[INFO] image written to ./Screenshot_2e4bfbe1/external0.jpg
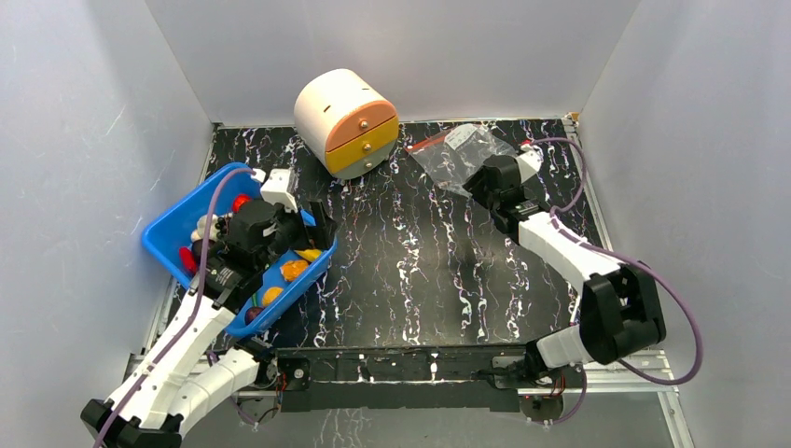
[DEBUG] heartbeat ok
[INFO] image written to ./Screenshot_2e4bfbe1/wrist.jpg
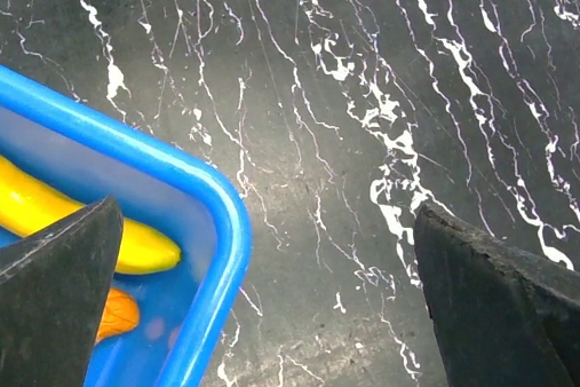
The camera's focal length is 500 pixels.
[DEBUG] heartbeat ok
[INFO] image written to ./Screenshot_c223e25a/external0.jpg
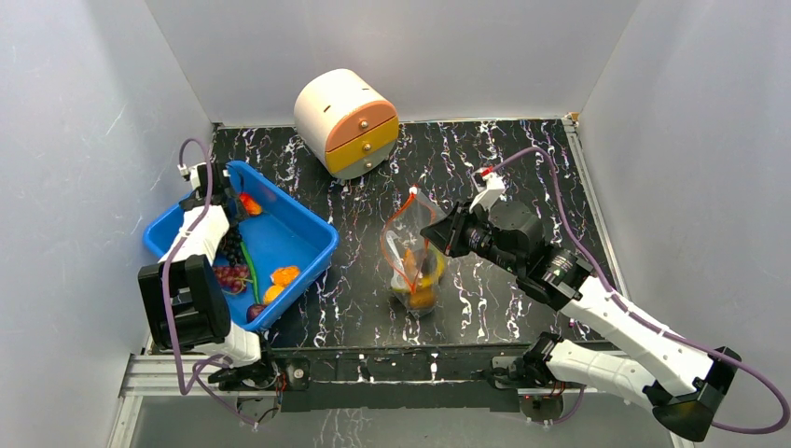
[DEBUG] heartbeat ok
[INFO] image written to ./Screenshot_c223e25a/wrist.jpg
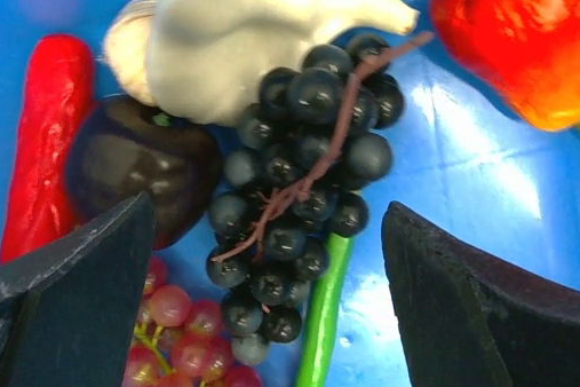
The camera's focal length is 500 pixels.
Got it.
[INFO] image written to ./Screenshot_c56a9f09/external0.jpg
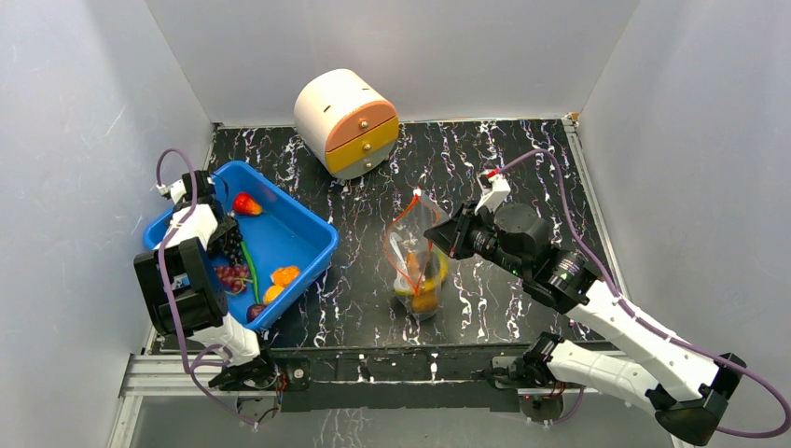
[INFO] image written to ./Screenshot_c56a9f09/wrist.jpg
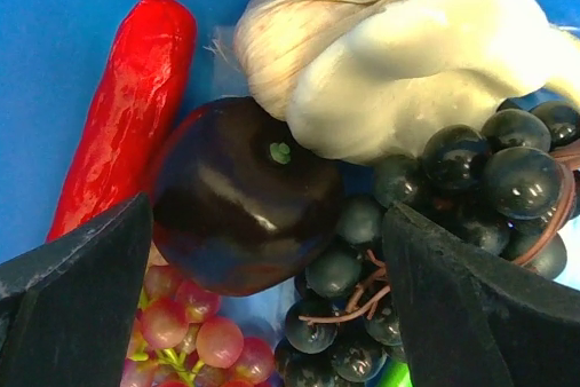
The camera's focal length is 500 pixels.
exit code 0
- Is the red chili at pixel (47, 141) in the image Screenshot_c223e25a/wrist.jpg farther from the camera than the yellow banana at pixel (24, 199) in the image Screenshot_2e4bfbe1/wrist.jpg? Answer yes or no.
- No
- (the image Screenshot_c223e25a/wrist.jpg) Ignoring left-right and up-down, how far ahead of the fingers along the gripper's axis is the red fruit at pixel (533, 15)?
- 5.1 cm
